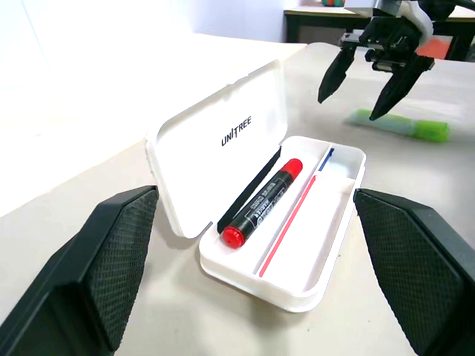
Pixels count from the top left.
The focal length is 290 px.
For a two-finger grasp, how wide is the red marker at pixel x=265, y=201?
1.6 centimetres
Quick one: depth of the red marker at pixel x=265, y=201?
23.1 centimetres
